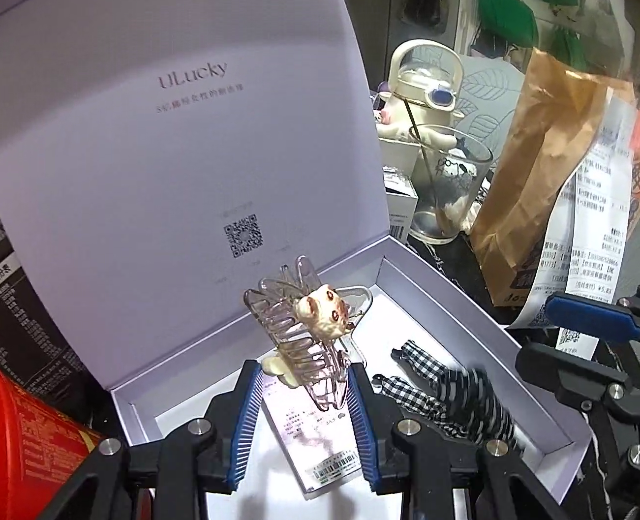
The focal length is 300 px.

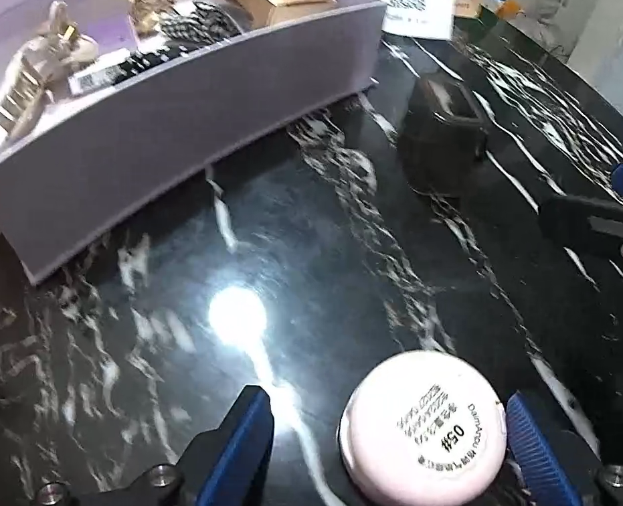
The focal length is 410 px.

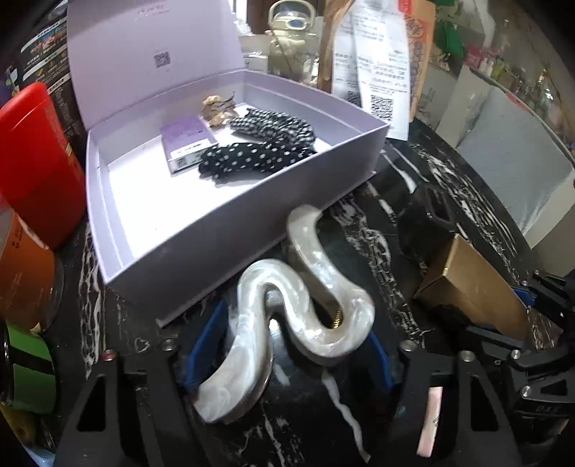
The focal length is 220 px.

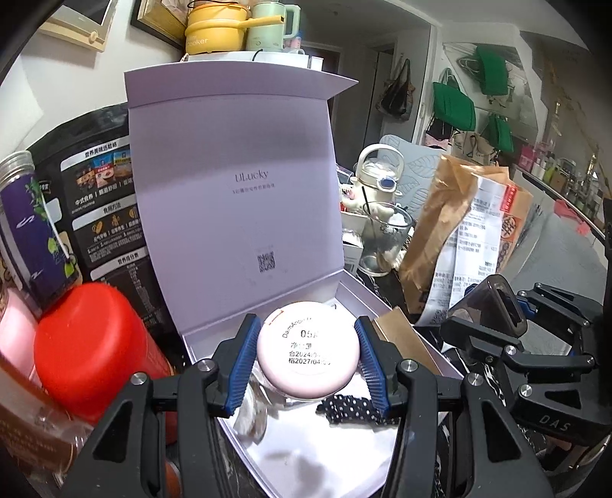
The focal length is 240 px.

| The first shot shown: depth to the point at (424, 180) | 0.270 metres. |
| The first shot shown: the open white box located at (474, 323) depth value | 0.190 metres. |
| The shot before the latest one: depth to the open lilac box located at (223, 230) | 0.100 metres. |
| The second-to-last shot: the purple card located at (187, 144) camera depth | 0.182 metres. |
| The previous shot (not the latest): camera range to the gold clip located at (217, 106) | 0.217 metres. |
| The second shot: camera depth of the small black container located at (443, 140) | 0.164 metres. |
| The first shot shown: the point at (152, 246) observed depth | 0.128 metres. |
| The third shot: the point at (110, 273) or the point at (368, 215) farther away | The point at (368, 215). |
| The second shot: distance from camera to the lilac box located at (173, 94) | 0.150 metres. |
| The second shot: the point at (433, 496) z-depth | 0.085 metres. |
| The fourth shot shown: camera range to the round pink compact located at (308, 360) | 0.096 metres. |
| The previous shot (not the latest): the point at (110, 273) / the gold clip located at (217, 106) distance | 0.228 metres. |
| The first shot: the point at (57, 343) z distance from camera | 0.117 metres. |
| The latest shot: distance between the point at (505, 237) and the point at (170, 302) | 0.429 metres. |
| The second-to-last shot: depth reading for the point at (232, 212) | 0.097 metres. |
